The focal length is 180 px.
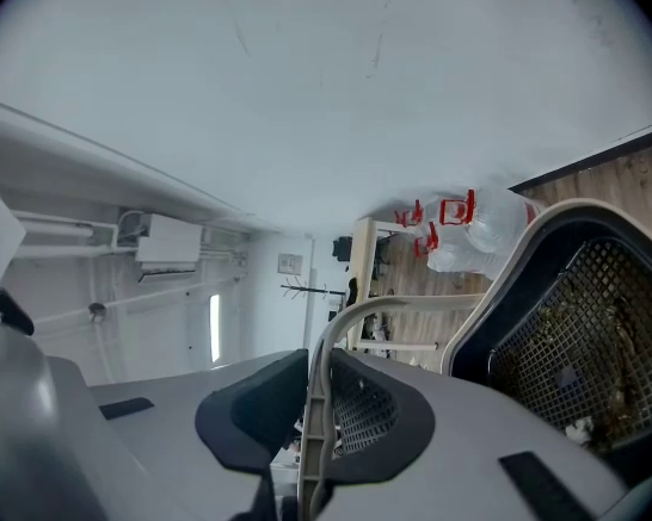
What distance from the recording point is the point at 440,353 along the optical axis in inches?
45.86

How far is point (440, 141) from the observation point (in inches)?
19.08

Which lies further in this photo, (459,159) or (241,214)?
(241,214)

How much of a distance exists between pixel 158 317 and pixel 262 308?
5.660 feet

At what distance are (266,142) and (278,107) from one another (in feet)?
0.668

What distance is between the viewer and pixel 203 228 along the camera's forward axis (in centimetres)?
200.0

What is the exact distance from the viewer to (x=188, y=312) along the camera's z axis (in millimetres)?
2060

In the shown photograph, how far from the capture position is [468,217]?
542 millimetres

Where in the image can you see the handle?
(405, 305)

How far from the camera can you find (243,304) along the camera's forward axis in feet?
10.122

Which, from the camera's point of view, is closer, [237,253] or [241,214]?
[241,214]

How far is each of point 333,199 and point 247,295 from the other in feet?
8.541

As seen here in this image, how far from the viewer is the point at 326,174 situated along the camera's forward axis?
2.804 ft

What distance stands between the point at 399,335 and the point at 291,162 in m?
2.047

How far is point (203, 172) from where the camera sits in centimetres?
81.7

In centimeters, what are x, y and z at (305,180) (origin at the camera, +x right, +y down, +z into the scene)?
(-11.1, -44.0, 93.9)

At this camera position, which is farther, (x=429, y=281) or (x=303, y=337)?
(x=303, y=337)

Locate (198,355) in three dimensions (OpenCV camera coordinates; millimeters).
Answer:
(-1987, 1516, 2263)
